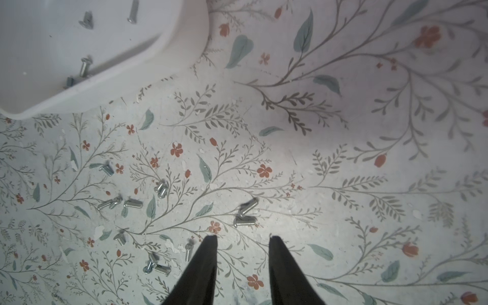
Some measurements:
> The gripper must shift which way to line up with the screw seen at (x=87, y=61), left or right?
My answer: left.
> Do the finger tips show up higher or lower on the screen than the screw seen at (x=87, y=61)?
The finger tips are lower in the picture.
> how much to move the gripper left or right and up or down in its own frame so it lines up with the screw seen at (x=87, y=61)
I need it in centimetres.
It's 19.7 centimetres to the left and 8.4 centimetres up.
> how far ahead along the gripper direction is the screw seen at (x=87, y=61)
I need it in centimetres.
Looks like 17.4 centimetres.
